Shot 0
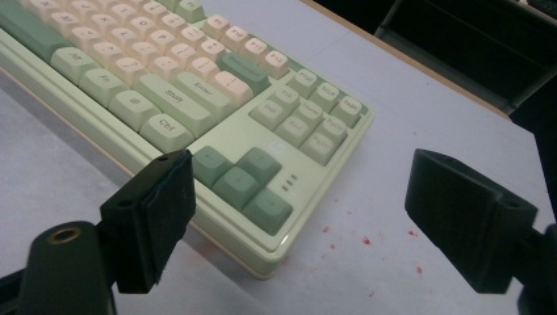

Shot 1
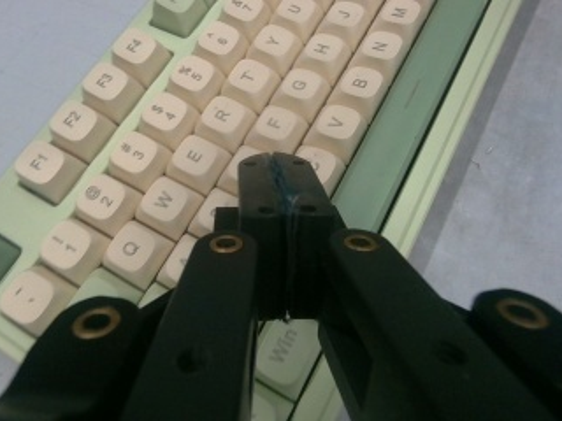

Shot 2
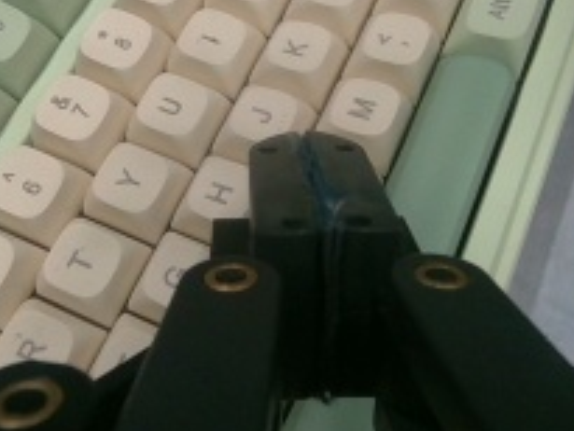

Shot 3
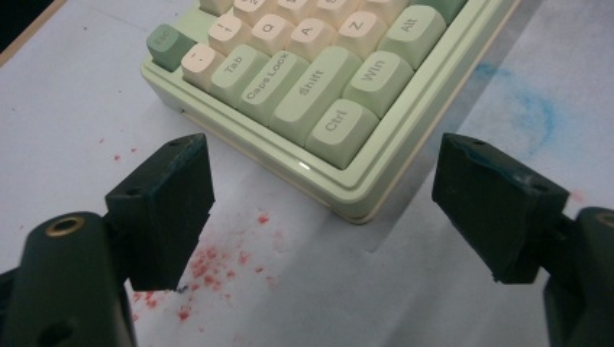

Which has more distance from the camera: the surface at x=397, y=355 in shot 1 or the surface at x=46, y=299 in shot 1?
the surface at x=46, y=299 in shot 1
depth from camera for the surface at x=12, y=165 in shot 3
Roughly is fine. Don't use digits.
twenty-two centimetres
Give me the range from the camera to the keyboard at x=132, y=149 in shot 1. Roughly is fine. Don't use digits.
thirteen centimetres
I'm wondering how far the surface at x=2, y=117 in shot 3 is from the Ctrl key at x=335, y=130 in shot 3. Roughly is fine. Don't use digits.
thirty centimetres
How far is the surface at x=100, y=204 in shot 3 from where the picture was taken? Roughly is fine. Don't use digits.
seventeen centimetres
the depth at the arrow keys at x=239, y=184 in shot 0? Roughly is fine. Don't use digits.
fourteen centimetres
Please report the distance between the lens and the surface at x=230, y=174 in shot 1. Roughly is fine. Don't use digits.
thirteen centimetres
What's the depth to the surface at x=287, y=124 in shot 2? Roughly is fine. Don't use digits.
thirteen centimetres
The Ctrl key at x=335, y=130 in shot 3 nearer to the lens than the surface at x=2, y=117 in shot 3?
yes
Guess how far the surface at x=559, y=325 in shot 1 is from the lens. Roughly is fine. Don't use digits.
six centimetres
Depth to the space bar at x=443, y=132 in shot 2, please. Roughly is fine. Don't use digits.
twelve centimetres
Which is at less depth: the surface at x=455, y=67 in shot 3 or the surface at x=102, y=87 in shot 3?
the surface at x=455, y=67 in shot 3
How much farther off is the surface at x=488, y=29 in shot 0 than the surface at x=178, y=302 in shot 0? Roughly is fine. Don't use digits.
one hundred sixteen centimetres
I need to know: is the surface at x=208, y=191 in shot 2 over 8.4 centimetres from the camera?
yes
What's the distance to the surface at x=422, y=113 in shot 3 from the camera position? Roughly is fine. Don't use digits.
eleven centimetres
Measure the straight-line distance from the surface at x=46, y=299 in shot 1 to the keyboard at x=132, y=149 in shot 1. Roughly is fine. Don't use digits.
five centimetres
